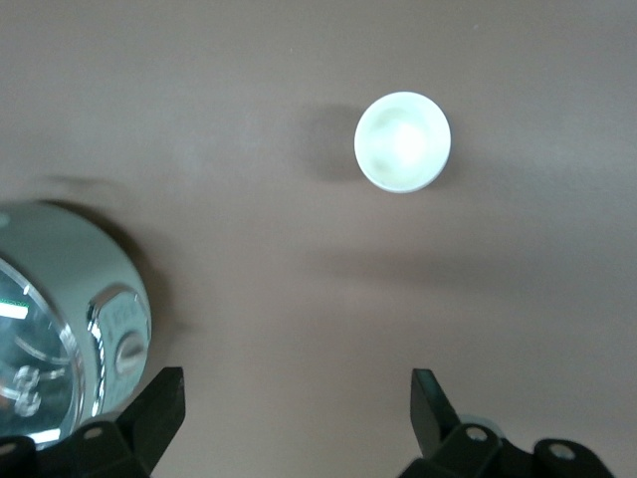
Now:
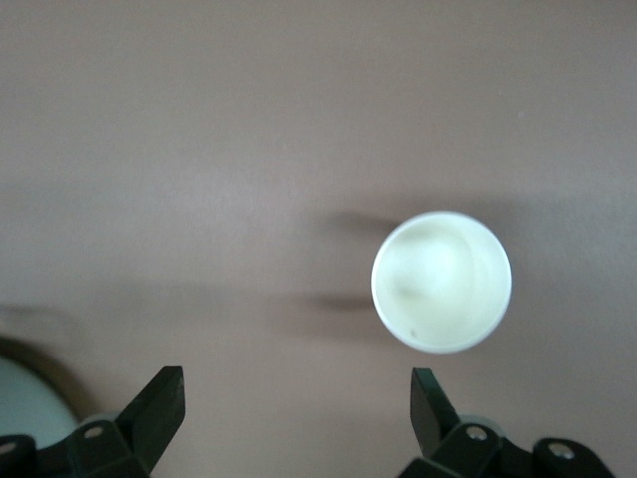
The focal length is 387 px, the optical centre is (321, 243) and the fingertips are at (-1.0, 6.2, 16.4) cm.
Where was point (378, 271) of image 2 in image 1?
[359, 141]
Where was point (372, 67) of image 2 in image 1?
out of view
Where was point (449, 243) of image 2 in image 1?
[410, 122]
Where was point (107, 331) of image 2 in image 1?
[152, 197]
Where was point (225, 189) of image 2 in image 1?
[244, 85]
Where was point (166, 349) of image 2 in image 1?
[199, 211]
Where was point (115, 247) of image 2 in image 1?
[156, 131]
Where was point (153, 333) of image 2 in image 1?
[189, 198]
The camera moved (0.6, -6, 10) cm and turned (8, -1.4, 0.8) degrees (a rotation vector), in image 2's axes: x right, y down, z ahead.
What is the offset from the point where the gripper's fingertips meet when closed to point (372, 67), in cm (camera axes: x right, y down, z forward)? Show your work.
Same point in image 1: out of view, so can't triangulate
Depth by eye: about 28.7 cm
Right of the camera = (x - centre x) * depth / focal length = (372 - 321) * 28.7 / 387 = 3.8 cm
Down from the camera = (y - centre y) * depth / focal length = (67 - 243) * 28.7 / 387 = -13.1 cm
Offset = (right, down, depth) - fingertips = (3.8, -13.1, 28.7) - (-1.0, 6.2, 16.4) = (4.8, -19.3, 12.3) cm
Between the fingers? no
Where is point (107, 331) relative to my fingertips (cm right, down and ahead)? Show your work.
Same point in image 1: (152, 197)
Lens distortion: small
With the camera's turn undone = (152, 197) rotated by (-8, 1.4, -0.8) degrees = (164, 254)
Shift in y = 254 - 331 = -77 px
Pixels from centre = 254 - 243 = 11 px
Depth = (focal length * move down - pixels from centre * move ahead) / shift = (387 * (-6) - 11 * 10) / (-77) = (-2322 - 110) / (-77) = -2432 / (-77) = 31.6 cm
Right of the camera = (x - centre x) * depth / focal length = (107 - 321) * 31.6 / 387 = -17.5 cm
Down from the camera = (y - centre y) * depth / focal length = (331 - 243) * 31.6 / 387 = 7.2 cm
Offset = (right, down, depth) - fingertips = (-17.5, 7.2, 31.6) - (-1.0, 6.2, 16.4) = (-16.5, 1.0, 15.2) cm
Between the fingers? no
